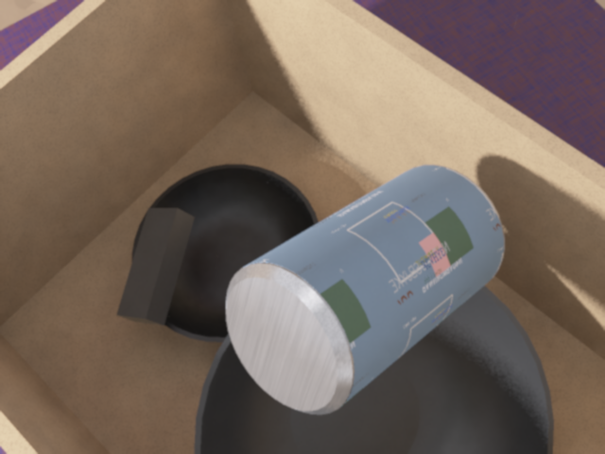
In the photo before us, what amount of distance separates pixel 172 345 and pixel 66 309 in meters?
0.078

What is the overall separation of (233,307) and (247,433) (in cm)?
14.4

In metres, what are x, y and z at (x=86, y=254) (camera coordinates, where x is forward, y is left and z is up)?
(0.551, 0.147, -0.019)

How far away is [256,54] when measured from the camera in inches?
20.94

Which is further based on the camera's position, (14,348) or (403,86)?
(14,348)

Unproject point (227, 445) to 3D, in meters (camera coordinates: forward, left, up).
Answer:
(0.430, 0.040, -0.117)

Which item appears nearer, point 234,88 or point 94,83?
point 94,83

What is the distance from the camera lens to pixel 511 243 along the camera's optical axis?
45.8 cm

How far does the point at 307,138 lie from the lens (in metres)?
0.570

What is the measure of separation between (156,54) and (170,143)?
84mm

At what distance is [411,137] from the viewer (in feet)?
1.483

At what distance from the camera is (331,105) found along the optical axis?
0.503 metres

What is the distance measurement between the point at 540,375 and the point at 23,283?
325mm

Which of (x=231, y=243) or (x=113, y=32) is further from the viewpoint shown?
(x=231, y=243)

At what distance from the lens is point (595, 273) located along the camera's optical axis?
1.352 ft

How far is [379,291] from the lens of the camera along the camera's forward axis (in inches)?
12.10

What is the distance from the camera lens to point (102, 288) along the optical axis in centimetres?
53.9
